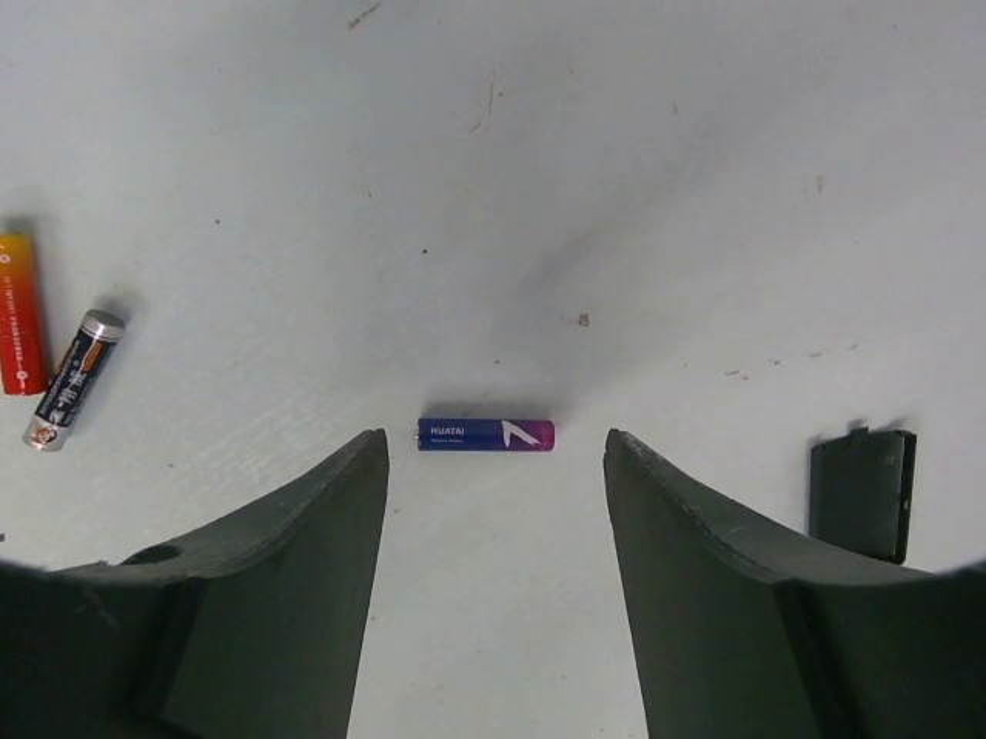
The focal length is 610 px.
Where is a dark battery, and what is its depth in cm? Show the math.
Location: (100, 330)
Edges: (39, 448), (109, 313)
Apparent size = sqrt((109 - 39)^2 + (448 - 313)^2) = 152 px
Actual size ≈ 4.3 cm
Depth = focal length * actual size / apparent size = 610 * 4.3 / 152 = 17.3 cm
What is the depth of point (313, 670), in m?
0.091
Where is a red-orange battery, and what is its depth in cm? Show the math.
Location: (22, 347)
Edges: (23, 234), (23, 394)
Apparent size = 394 - 234 = 160 px
Actual size ≈ 4.3 cm
Depth = focal length * actual size / apparent size = 610 * 4.3 / 160 = 16.4 cm
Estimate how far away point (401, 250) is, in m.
0.175
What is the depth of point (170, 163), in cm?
15.9
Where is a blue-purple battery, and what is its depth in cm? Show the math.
Location: (439, 434)
Edges: (416, 433), (553, 436)
Apparent size = sqrt((553 - 416)^2 + (436 - 433)^2) = 137 px
Actual size ≈ 4.3 cm
Depth = focal length * actual size / apparent size = 610 * 4.3 / 137 = 19.1 cm
